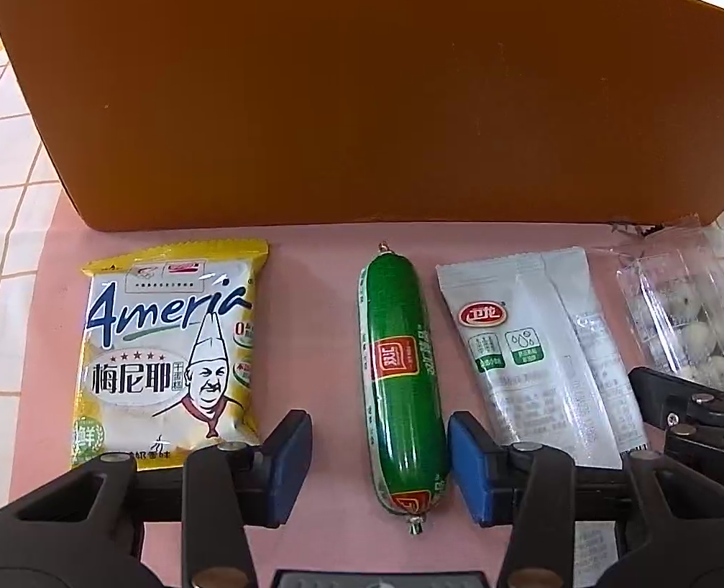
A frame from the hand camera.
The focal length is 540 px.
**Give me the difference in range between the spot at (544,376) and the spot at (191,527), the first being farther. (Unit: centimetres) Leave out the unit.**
10.3

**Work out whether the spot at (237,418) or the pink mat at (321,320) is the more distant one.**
pink mat at (321,320)

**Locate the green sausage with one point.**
(403,386)

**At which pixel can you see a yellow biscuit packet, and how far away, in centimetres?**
(170,350), 15.5 cm

